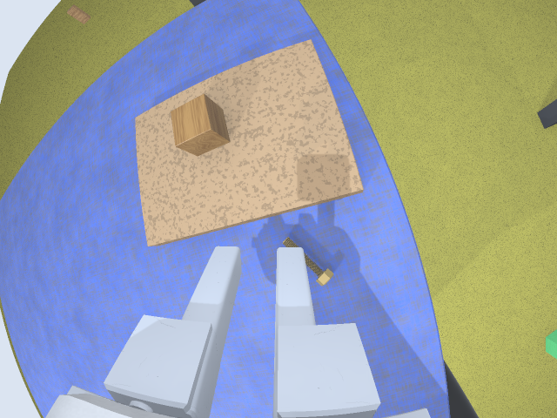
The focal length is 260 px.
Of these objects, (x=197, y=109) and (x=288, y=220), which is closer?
(x=197, y=109)

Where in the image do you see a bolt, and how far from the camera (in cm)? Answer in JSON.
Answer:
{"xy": [312, 266], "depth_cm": 25.7}

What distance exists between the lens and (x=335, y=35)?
99.4 centimetres

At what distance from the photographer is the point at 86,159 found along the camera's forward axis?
0.387 metres

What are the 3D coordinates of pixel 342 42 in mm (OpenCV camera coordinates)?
(283, -738, 984)

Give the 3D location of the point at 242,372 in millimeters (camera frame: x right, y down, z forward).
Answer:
(-45, 202, 282)

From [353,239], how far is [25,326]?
3.042 ft

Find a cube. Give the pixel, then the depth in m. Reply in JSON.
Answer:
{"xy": [199, 126], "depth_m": 0.238}

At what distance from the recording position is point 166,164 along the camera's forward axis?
0.298 metres

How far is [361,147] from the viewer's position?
26.2 centimetres

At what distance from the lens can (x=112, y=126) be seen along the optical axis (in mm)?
371

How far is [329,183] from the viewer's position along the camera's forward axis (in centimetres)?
24.4

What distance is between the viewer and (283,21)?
0.298 metres

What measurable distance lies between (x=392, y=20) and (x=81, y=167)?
4.305ft

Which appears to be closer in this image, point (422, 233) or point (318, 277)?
point (318, 277)

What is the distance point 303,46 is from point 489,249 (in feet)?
3.267

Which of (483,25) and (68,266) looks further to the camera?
(483,25)

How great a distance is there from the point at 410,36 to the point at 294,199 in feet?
3.788

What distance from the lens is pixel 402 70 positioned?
90.7cm

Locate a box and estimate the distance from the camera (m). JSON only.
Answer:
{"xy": [260, 156], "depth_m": 0.265}
